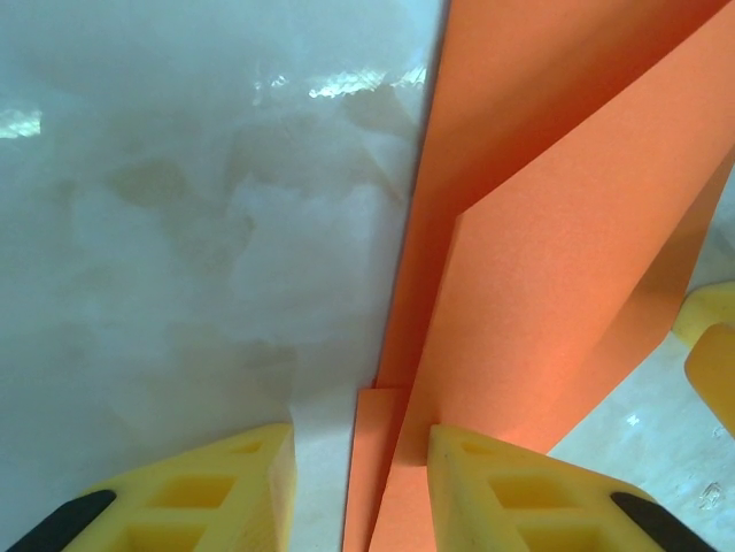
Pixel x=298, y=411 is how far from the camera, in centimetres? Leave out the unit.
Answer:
9.0
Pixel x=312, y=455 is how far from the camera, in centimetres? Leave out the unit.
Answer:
9.6
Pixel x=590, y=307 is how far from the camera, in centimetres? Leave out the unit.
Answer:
10.9
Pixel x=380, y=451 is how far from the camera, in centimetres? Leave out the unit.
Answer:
10.2
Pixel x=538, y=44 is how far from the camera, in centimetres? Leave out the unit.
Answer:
7.8
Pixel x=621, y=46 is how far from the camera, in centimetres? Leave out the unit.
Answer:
8.6
